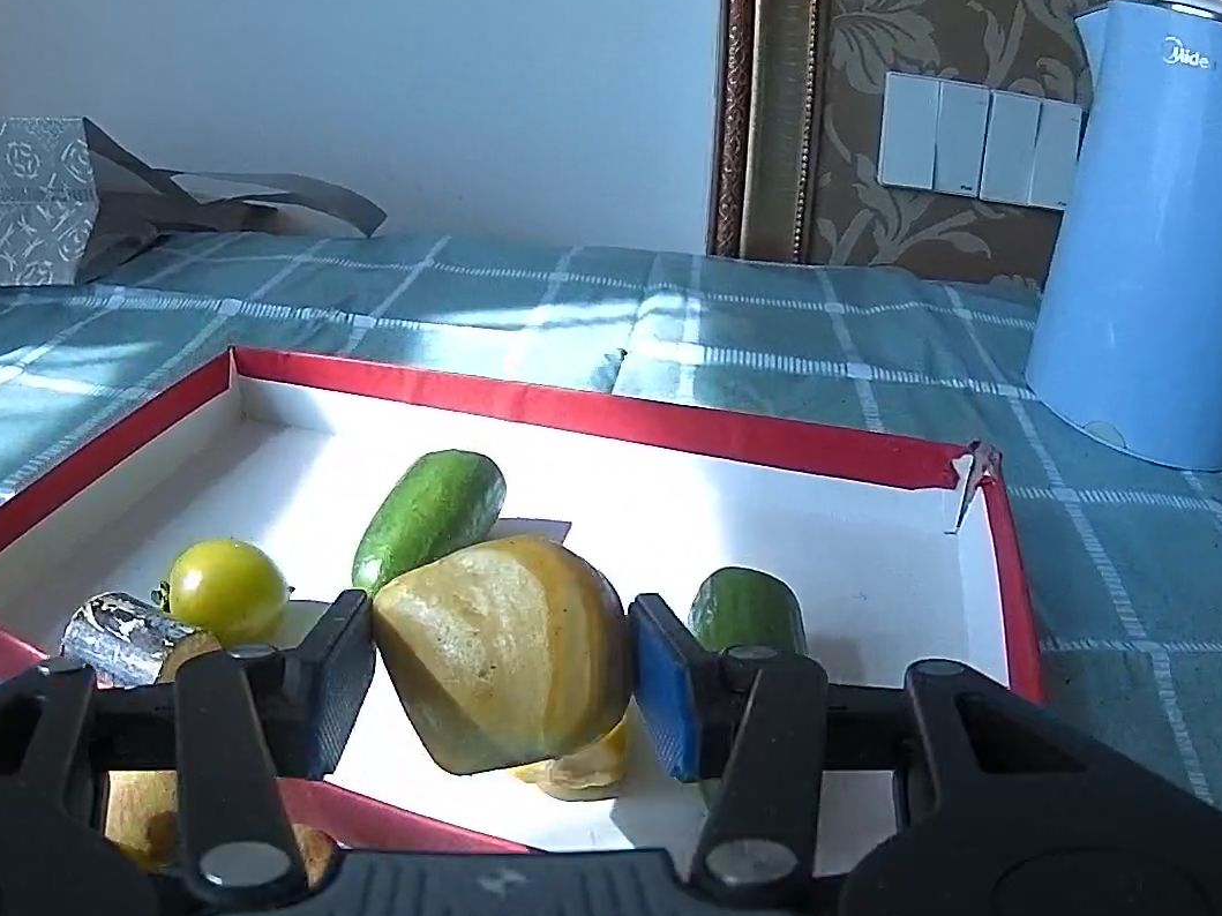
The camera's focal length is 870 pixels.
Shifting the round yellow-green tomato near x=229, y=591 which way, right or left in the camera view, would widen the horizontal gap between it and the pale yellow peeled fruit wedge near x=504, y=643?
left
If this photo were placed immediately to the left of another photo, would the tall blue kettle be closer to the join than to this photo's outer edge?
yes
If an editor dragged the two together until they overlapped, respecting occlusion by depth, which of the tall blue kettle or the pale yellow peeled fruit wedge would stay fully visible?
the pale yellow peeled fruit wedge
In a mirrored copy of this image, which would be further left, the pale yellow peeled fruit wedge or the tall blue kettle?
the tall blue kettle
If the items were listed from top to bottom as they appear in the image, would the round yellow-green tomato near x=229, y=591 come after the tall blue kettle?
yes
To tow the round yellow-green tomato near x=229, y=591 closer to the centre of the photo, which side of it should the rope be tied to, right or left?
right
